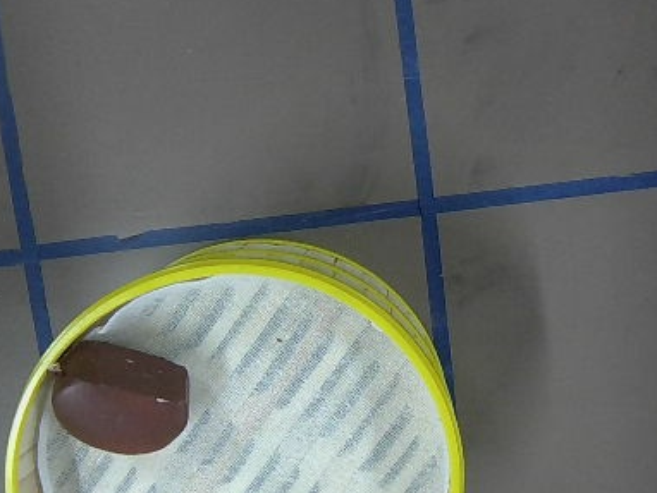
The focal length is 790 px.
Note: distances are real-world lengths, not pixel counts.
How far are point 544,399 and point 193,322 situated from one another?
227 millimetres

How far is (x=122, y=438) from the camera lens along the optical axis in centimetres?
38.1

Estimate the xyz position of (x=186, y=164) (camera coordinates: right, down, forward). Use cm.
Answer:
(-8.5, -4.9, 49.4)

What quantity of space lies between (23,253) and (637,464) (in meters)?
0.41

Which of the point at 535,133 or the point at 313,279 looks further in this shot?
the point at 535,133

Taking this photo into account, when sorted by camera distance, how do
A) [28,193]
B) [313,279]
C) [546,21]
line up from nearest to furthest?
1. [313,279]
2. [546,21]
3. [28,193]

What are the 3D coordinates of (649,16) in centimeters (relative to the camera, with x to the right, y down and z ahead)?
(19.0, -13.7, 46.3)

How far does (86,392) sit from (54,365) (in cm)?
2.3

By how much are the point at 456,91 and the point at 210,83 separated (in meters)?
0.15

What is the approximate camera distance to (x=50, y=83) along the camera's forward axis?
497mm

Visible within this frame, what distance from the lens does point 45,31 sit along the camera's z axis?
1.620 ft

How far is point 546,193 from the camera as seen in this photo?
0.48 m

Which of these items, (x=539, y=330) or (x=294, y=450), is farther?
(x=539, y=330)

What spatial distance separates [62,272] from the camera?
1.662 ft

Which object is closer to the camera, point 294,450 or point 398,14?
point 294,450

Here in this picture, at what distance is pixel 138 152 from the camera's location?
19.52 inches

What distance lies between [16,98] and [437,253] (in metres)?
0.27

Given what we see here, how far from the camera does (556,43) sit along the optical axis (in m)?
0.47

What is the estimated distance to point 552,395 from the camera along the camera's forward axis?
48.9 cm

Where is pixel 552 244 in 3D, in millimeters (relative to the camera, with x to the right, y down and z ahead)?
(138, -1, 480)

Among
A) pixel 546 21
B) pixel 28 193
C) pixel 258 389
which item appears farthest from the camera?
pixel 28 193

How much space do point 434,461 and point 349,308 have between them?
0.09 m

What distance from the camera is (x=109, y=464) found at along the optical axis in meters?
0.42
